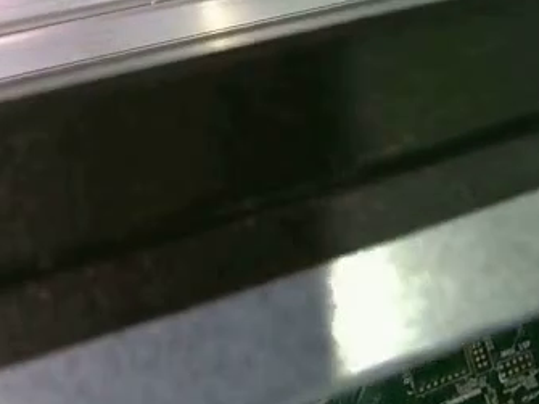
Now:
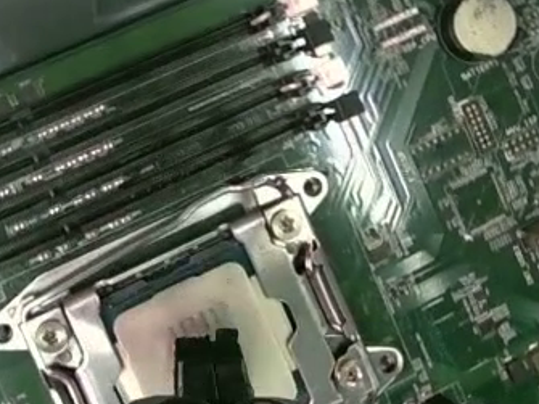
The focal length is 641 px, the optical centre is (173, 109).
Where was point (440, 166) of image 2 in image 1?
[437, 381]
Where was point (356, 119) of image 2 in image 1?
hidden
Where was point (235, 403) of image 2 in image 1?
out of view
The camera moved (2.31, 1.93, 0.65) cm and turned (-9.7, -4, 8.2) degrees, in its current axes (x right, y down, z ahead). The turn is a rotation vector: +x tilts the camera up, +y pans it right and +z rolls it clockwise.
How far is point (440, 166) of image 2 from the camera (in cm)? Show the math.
Match in image 1: (437, 381)
Lens distortion: small
Corrected for the turn = (437, 381) rotated by (9.7, 4, -8.2) degrees = (504, 226)
Disparity in x = 504 − 440 = 64 px
Pixels from centre = 504 − 173 = 331 px
Depth = (focal length × move right − pixels from centre × move ahead) ÷ disparity = (641 × 2.31 − 331 × 0.65) ÷ 64 = (1480.71 − 215.15) ÷ 64 = 1265.56 ÷ 64 = 19.8 cm
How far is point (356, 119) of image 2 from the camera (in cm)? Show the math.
Match in image 1: hidden, so can't triangulate
Depth by eye ≈ 18.6 cm
